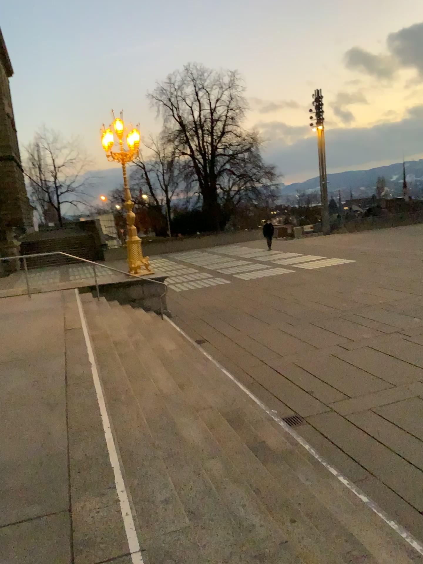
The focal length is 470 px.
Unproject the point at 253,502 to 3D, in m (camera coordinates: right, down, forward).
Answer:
(0.31, 1.63, 3.37)

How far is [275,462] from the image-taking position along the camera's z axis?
14.1 ft

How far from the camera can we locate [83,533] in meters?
2.47

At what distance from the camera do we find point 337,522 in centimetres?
343

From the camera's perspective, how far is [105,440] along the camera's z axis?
352 centimetres

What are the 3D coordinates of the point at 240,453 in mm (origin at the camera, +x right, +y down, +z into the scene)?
(265, 1595, 4199)

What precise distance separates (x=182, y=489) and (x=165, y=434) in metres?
0.82

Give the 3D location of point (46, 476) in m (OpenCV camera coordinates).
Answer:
(-1.07, 1.31, 3.06)

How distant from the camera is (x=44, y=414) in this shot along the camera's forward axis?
4035 millimetres

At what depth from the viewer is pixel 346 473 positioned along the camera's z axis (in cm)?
453

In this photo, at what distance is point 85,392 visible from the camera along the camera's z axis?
443 centimetres

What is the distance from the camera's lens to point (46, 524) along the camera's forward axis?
2566mm

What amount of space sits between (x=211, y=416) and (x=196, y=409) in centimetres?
17

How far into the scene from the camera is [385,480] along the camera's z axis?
14.6 feet
